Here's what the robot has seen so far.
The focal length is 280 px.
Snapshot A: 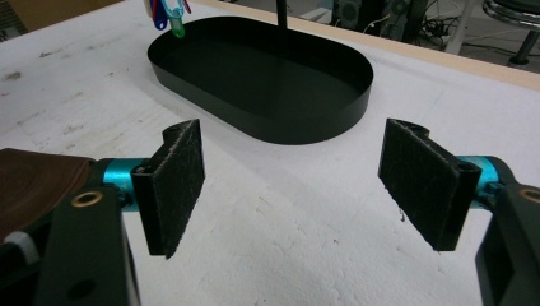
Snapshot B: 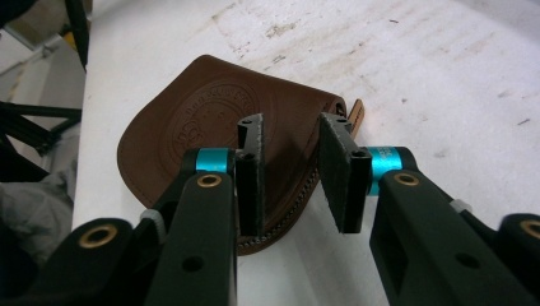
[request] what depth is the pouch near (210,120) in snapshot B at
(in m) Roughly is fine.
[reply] 0.13 metres
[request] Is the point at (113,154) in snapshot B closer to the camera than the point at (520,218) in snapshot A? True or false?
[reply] false
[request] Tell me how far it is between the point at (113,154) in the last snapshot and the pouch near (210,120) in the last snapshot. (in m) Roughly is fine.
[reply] 0.10 metres
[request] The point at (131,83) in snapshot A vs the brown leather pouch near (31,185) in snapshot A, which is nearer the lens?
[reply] the brown leather pouch near (31,185) in snapshot A
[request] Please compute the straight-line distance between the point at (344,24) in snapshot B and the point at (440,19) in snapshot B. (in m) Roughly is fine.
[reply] 0.05 metres
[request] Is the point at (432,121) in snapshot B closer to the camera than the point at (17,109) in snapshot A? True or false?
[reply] true
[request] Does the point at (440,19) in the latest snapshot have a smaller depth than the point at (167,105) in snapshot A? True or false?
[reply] true
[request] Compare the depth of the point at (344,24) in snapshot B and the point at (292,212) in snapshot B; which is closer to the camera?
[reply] the point at (292,212) in snapshot B
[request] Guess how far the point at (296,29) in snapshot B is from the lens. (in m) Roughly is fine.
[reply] 0.19 metres
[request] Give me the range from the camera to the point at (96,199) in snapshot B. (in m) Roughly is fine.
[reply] 0.18 metres
